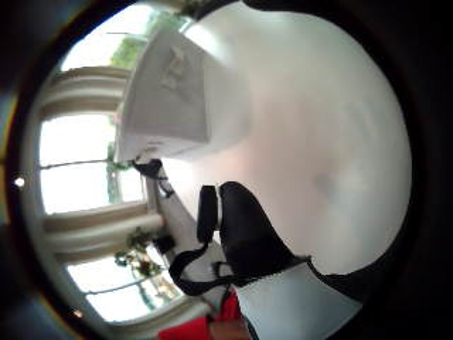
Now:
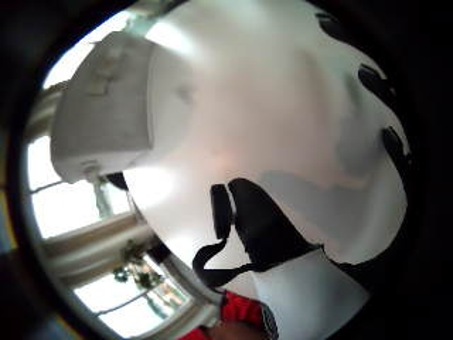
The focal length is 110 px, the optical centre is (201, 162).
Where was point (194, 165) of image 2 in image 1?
[245, 156]
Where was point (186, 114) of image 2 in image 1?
[242, 120]
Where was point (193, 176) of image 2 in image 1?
[243, 164]
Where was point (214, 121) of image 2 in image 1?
[264, 128]
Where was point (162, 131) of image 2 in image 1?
[219, 129]
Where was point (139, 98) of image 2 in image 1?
[200, 100]
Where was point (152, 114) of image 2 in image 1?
[209, 114]
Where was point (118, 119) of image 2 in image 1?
[187, 114]
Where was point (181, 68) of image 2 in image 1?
[239, 85]
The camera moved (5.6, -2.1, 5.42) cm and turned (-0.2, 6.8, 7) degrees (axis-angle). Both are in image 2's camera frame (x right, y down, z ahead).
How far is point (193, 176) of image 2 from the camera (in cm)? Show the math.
Match in image 1: (243, 164)
Lens distortion: small
Without the rotation = (243, 164) rotated by (0.2, -6.8, -7) degrees = (229, 159)
Shift in x = 229 - 193 = 36 px
Pixels from centre = 229 - 201 = 28 px
Depth = (focal length * move right - pixels from centre * move ahead) / shift = (110 * 5.6 - 28 * 5.42) / 36 = (616 - 151.76) / 36 = 464.24 / 36 = 12.9 cm
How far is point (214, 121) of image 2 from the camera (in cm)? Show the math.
Match in image 1: (264, 128)
Lens distortion: too large to triangulate
Depth by eye ~ 10.1 cm
